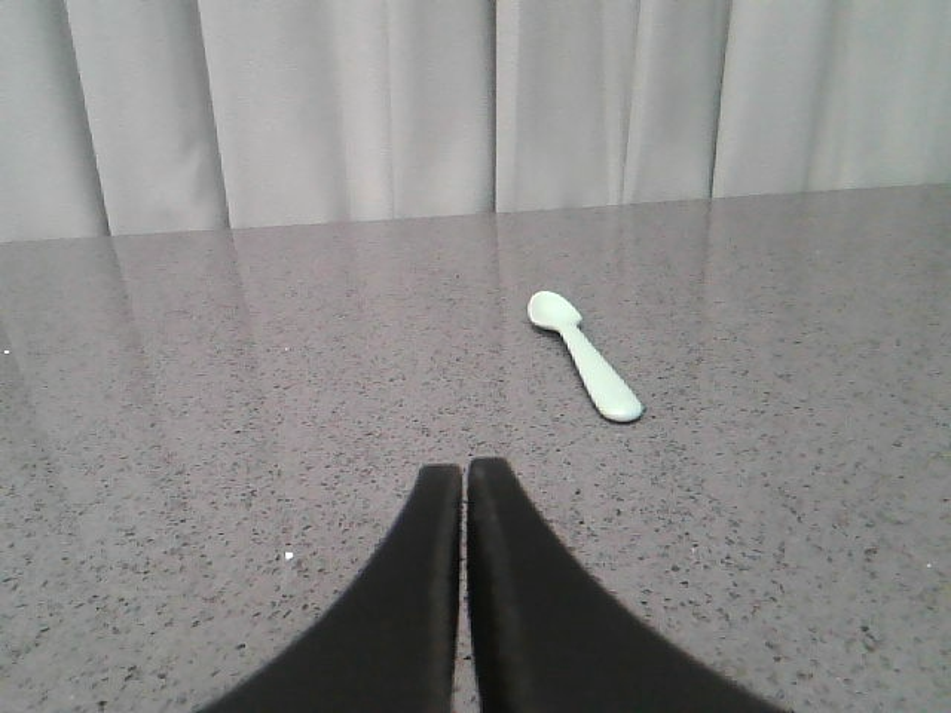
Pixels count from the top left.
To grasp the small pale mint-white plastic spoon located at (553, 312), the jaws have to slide right.
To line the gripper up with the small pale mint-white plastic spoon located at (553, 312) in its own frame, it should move 2.7 in right and 3.8 in down.
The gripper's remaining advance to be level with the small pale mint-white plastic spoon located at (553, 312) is 13.8 in.
